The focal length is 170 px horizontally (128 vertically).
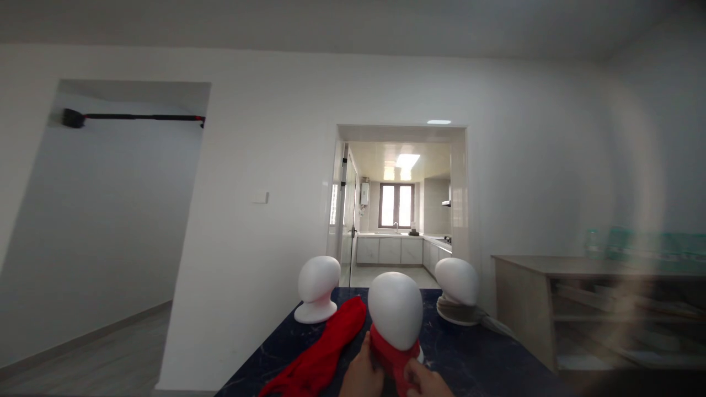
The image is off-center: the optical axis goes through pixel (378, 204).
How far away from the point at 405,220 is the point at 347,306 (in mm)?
4034

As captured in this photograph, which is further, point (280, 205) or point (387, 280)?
point (280, 205)

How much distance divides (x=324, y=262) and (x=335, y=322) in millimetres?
280

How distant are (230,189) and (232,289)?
77.7 centimetres

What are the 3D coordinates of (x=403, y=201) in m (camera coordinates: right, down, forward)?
(0.676, -0.095, 4.770)

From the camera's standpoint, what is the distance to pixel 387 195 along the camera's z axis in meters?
4.84

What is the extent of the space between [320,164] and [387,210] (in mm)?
3978

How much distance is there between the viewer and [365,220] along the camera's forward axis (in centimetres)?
434.3

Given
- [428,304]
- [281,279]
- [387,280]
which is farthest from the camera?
[281,279]

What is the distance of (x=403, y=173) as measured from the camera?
4.28 meters

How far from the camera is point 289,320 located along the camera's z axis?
0.67 metres

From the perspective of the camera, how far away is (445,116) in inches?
66.28

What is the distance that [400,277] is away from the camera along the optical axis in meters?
0.53

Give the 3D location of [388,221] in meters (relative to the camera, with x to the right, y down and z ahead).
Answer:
(0.252, 0.641, 4.702)

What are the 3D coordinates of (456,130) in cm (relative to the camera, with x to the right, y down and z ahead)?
(49.3, -61.6, 110.2)

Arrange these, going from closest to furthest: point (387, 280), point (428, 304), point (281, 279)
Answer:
point (387, 280) → point (428, 304) → point (281, 279)

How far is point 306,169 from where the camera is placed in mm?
1077

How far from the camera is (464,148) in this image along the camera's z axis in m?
1.11

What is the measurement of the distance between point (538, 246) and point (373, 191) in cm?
368.2

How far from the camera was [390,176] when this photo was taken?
4669 mm

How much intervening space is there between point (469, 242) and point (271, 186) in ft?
4.28

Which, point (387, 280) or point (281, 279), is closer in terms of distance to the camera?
point (387, 280)
